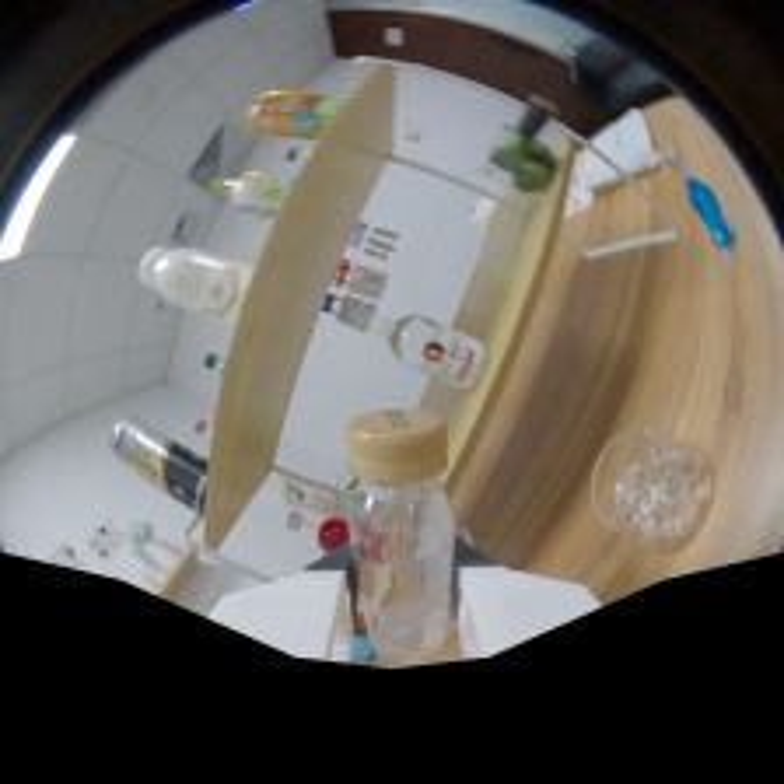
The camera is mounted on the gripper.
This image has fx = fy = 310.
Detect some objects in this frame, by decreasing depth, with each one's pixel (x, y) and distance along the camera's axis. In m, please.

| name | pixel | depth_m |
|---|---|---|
| wooden shelf | [498, 299] | 0.231 |
| black beverage can | [166, 463] | 0.222 |
| wooden shelf | [292, 278] | 0.220 |
| white labelled bottle | [456, 358] | 0.204 |
| white labelled bottle | [190, 278] | 0.187 |
| white labelled bottle | [260, 194] | 0.175 |

